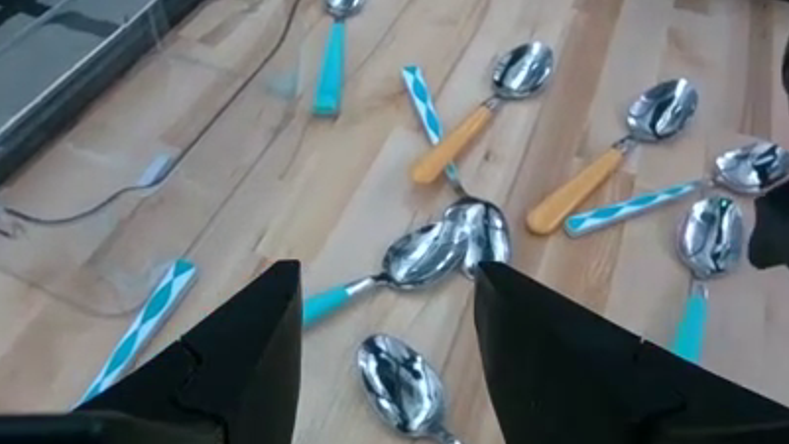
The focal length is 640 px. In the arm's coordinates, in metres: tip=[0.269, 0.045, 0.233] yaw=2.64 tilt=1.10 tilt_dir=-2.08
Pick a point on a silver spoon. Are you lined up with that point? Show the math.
Silver spoon: at (406, 391)
Spot straight below the gripper: below the image
Error right in the image ≈ 0.033 m
Error up in the image ≈ 0.085 m
Image right, in the arm's axes = (cos(yaw), sin(yaw)) = (cos(2.64), sin(2.64)) = (-0.877, 0.481)
Image up, in the arm's axes = (-sin(yaw), cos(yaw)) = (-0.481, -0.877)
Move = error right × image right + error up × image up = 0.033 × (-0.877, 0.481) + 0.085 × (-0.481, -0.877) = (-0.070, -0.059) m
Goal = tip + move = (0.269, 0.045) + (-0.070, -0.059) = (0.199, -0.014) m
Distance to move = √((-0.070)² + (-0.059)²) = 0.092 m
Lined up (within 0.02 m)? 0.092 ≥ 0.02, so no
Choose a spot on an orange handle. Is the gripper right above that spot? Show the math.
Orange handle: at (557, 205)
Spot straight below the gripper: below the image
Error right in the image ≈ 0.146 m
Error up in the image ≈ 0.219 m
Image right, in the arm's axes = (cos(yaw), sin(yaw)) = (cos(2.64), sin(2.64)) = (-0.877, 0.481)
Image up, in the arm's axes = (-sin(yaw), cos(yaw)) = (-0.481, -0.877)
Move = error right × image right + error up × image up = 0.146 × (-0.877, 0.481) + 0.219 × (-0.481, -0.877) = (-0.233, -0.122) m
Goal = tip + move = (0.269, 0.045) + (-0.233, -0.122) = (0.036, -0.077) m
Distance to move = √((-0.233)² + (-0.122)²) = 0.263 m
Lined up (within 0.02 m)? 0.263 ≥ 0.02, so no
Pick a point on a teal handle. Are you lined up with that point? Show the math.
Teal handle: at (327, 107)
Spot straight below the gripper: below the image
Error right in the image ≈ -0.010 m
Error up in the image ≈ 0.312 m
Image right, in the arm's axes = (cos(yaw), sin(yaw)) = (cos(2.64), sin(2.64)) = (-0.877, 0.481)
Image up, in the arm's axes = (-sin(yaw), cos(yaw)) = (-0.481, -0.877)
Move = error right × image right + error up × image up = -0.010 × (-0.877, 0.481) + 0.312 × (-0.481, -0.877) = (-0.141, -0.278) m
Goal = tip + move = (0.269, 0.045) + (-0.141, -0.278) = (0.128, -0.233) m
Distance to move = √((-0.141)² + (-0.278)²) = 0.312 m
Lined up (within 0.02 m)? 0.312 ≥ 0.02, so no
